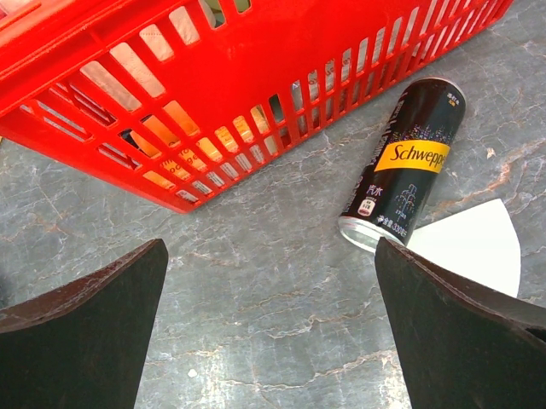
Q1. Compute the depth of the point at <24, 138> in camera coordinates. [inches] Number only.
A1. 6.7

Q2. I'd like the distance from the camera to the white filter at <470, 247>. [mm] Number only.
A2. 303

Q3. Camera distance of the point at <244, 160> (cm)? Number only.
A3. 32.3

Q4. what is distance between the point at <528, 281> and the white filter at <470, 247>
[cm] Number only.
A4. 4.8

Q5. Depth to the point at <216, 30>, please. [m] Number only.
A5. 0.184

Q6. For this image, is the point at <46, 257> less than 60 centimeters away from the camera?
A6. yes

